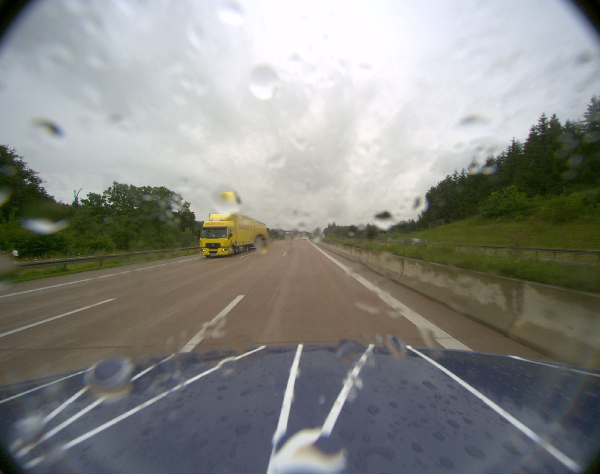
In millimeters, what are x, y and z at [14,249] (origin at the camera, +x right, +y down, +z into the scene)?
(-26397, 960, 19415)

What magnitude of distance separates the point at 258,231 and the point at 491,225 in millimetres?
39007

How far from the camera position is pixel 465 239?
35514 millimetres

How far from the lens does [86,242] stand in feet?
89.0

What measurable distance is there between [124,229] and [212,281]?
35.5 meters

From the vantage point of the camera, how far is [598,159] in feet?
105

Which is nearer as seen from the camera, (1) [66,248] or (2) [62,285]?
(2) [62,285]

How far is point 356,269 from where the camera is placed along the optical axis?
10.4m

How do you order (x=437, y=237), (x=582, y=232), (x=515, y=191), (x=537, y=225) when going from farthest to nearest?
(x=437, y=237) > (x=515, y=191) > (x=537, y=225) > (x=582, y=232)

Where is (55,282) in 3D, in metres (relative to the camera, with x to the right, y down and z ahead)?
(-10.80, 1.91, 9.27)

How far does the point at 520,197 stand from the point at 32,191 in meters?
74.1

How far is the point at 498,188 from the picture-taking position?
43.5 m

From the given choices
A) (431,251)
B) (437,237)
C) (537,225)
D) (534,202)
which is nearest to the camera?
(431,251)

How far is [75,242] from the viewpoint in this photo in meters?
25.0

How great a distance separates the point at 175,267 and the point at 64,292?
19.6ft

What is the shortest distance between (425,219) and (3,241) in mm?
77669

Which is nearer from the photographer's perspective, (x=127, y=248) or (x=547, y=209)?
(x=547, y=209)

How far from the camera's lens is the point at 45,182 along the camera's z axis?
31128 millimetres

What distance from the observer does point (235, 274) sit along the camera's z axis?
32.3 feet

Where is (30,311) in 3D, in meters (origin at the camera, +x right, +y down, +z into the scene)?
(-6.91, 1.83, 5.39)

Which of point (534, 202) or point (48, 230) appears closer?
point (48, 230)

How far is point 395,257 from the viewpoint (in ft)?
25.2

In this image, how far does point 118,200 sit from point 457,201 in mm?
82019
